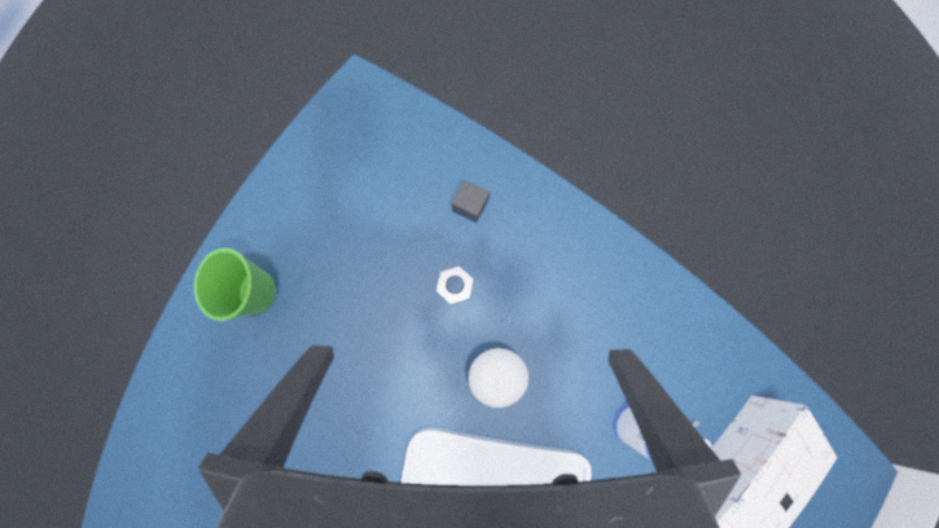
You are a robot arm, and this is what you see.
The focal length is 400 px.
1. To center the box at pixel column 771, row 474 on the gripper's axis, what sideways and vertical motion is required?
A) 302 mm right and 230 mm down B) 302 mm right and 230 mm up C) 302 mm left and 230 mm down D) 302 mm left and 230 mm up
A)
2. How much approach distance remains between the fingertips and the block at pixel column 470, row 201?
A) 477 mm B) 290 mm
B)
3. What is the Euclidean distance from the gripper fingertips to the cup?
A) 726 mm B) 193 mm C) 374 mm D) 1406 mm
C)
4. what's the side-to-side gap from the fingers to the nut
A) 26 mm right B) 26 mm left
B)
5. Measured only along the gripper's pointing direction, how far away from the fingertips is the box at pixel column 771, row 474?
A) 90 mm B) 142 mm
A)
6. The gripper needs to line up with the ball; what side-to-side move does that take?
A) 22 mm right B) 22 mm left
A)
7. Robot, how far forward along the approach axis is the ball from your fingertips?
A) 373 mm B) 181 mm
B)
